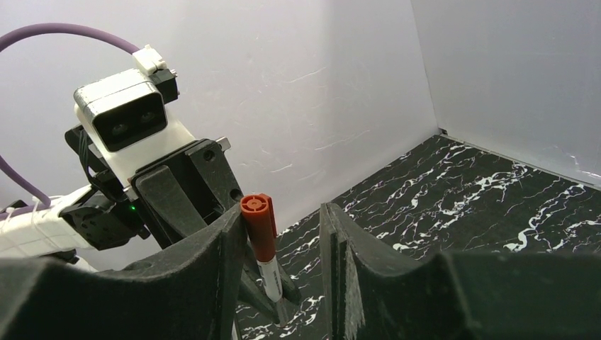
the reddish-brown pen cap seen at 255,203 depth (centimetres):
13.1
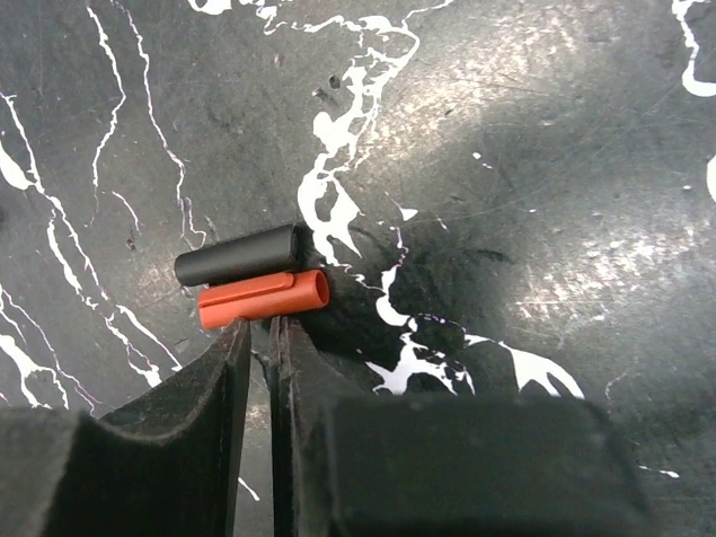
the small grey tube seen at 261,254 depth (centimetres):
14.1
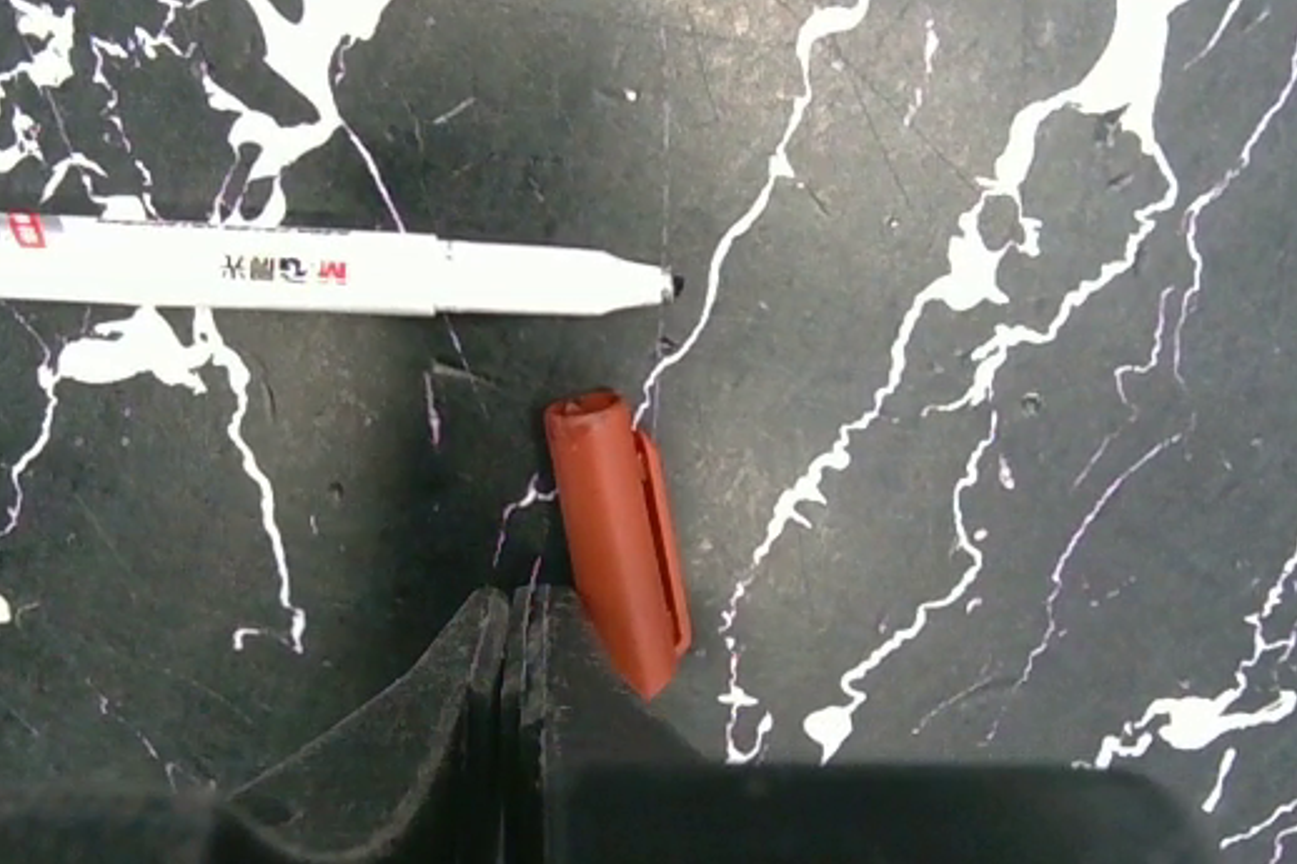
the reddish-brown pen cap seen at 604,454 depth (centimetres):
13.9
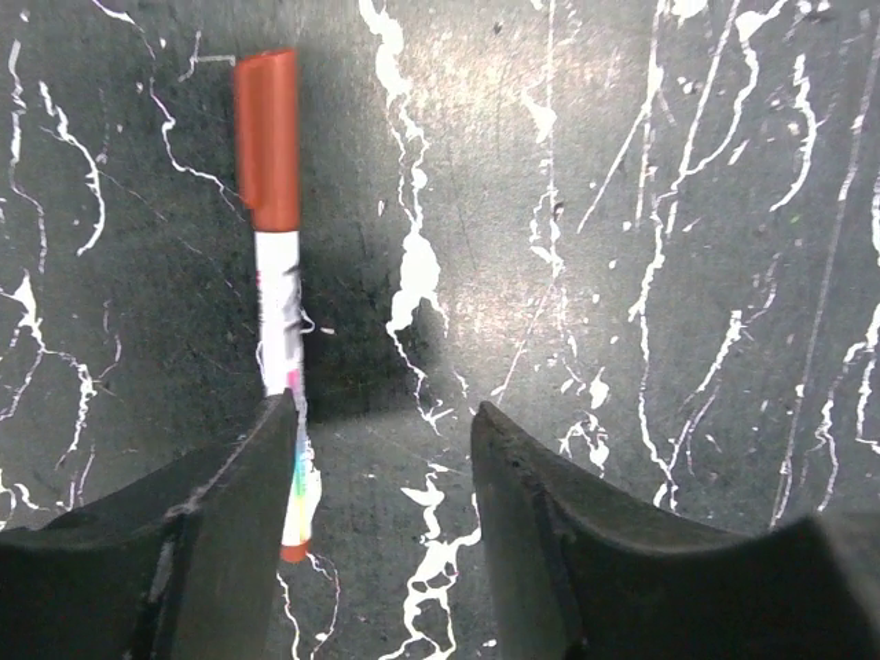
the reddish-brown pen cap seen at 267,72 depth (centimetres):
12.9
